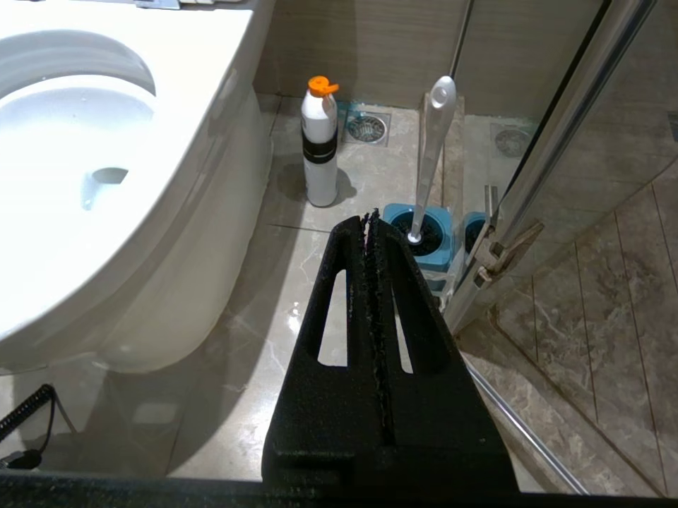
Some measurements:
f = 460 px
Is the spot at (156, 446) at less than 40cm from the camera?
Answer: Nope.
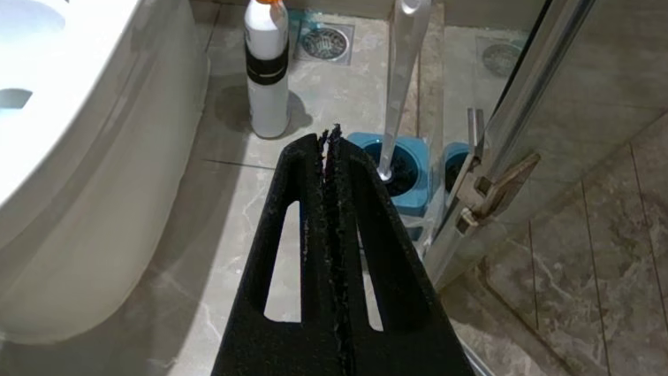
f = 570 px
Is the spot at (585, 370) at less than 50cm from the camera?
Answer: Nope.
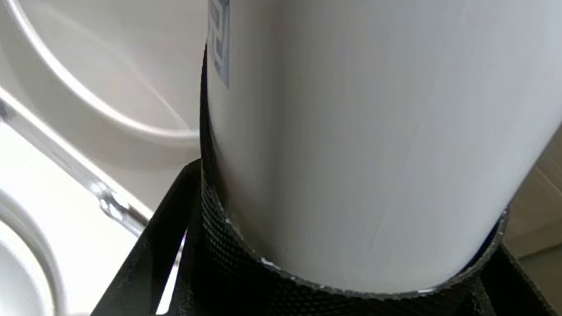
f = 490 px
Is the spot at (184, 267) at less than 20cm from the camera?
Answer: Yep.
